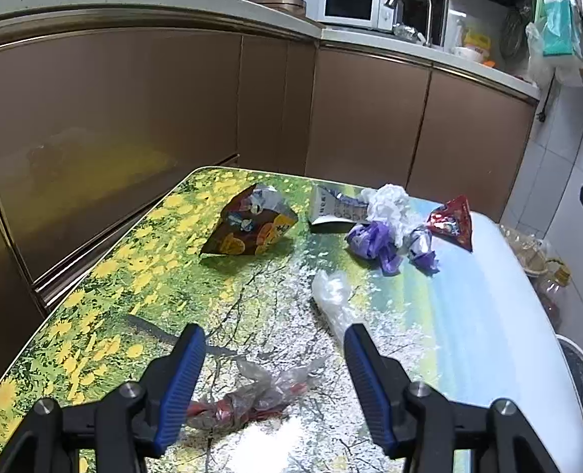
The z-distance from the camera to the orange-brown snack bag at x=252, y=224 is 13.0 in.
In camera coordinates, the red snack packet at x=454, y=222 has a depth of 16.7 in.
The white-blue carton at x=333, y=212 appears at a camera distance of 15.9 in.
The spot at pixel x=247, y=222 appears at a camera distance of 12.8 in.
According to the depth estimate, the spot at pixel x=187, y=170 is 22.7 in from the camera.
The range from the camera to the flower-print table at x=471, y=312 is 12.1 in.
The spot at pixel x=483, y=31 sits 43.7 in from the camera.
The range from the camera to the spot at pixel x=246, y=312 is 11.2 in.
